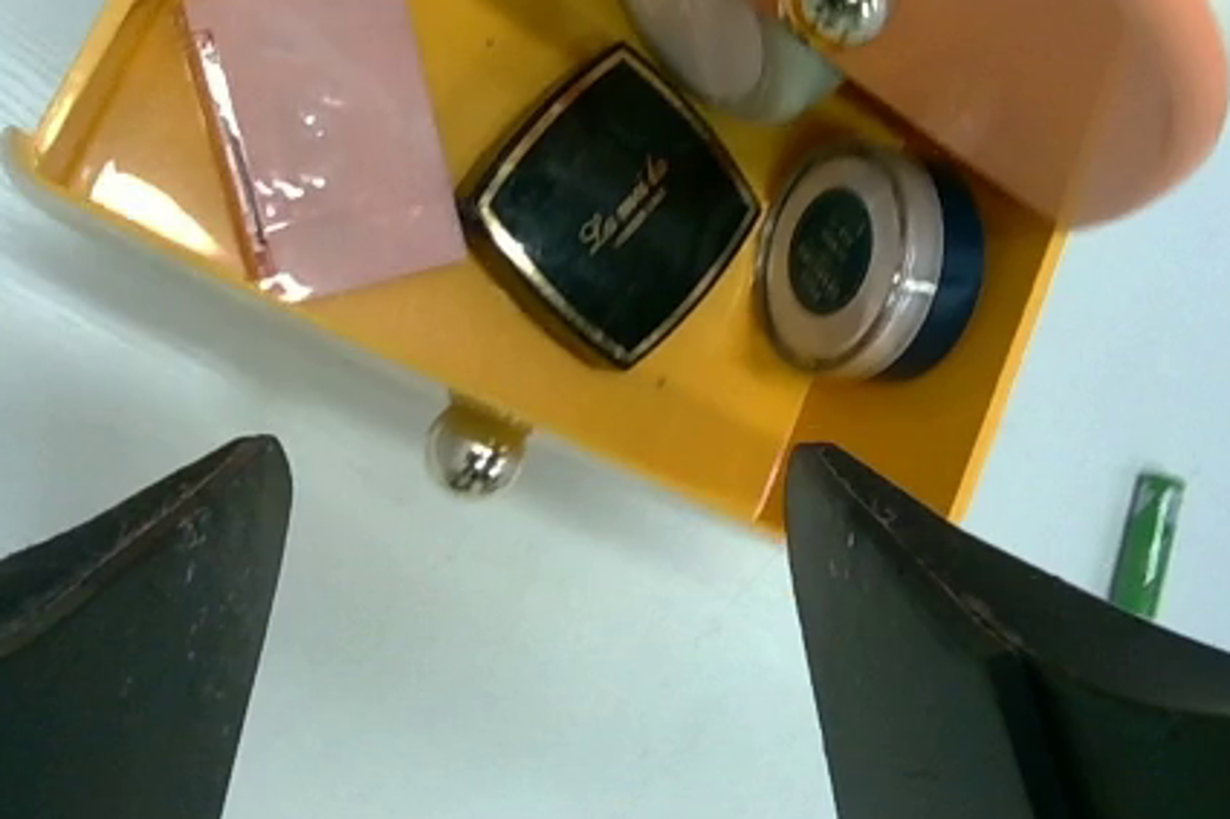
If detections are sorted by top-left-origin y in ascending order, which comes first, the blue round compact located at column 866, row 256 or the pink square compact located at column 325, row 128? The pink square compact.
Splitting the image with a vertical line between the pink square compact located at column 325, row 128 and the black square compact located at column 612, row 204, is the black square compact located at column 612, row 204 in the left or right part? Right.
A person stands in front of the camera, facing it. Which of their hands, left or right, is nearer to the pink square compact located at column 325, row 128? Right.
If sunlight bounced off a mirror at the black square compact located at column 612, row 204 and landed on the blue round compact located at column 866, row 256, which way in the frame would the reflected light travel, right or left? Right.
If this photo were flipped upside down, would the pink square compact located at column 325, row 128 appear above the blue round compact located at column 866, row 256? No.
